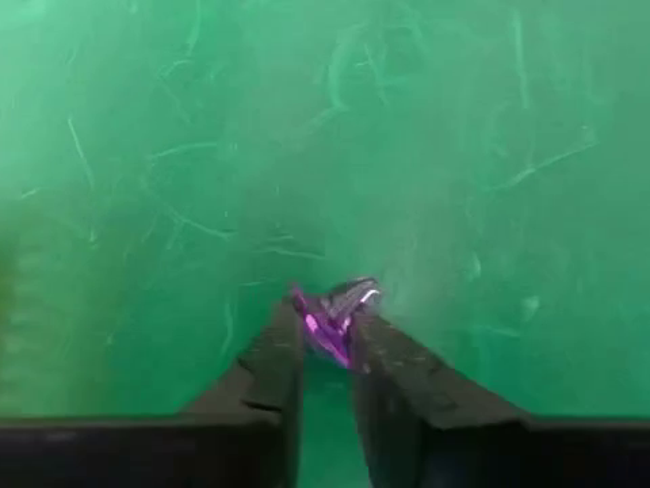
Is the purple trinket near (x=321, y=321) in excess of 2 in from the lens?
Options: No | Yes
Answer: Yes
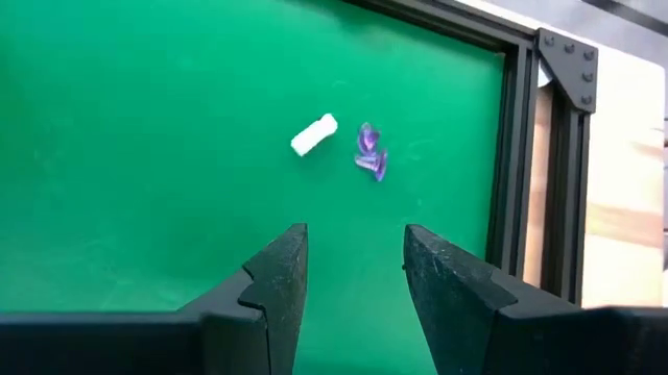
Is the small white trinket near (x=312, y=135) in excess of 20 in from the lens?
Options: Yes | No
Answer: No
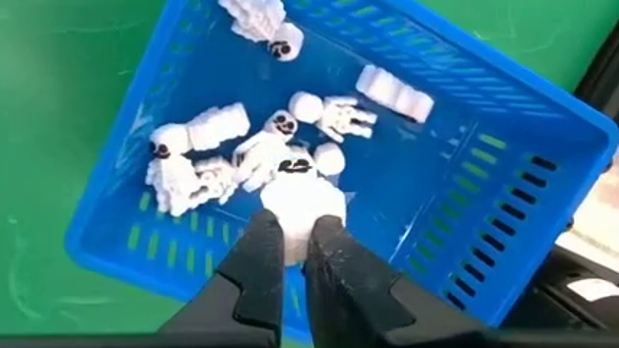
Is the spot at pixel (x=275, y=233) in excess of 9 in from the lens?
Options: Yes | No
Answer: No
